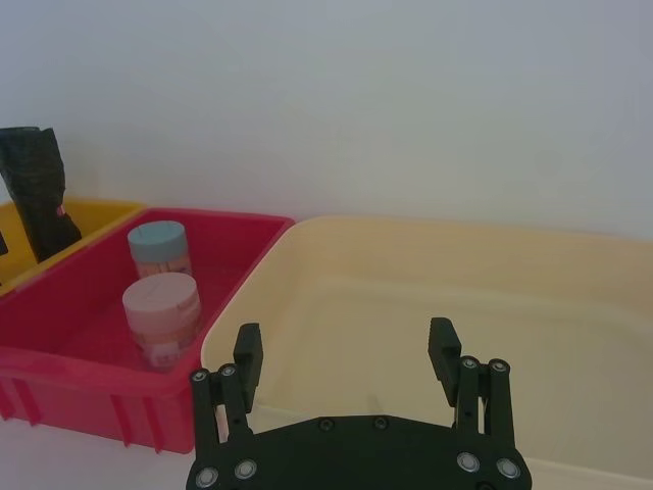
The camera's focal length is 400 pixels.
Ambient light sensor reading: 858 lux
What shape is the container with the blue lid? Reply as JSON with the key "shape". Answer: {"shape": "cylindrical"}
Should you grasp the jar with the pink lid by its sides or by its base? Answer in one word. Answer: Sides
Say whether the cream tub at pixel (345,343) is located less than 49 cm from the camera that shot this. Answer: yes
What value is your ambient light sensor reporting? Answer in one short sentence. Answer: The ambient light sensor reads 858 lux.
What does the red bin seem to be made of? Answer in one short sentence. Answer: It seems to be made of plastic.
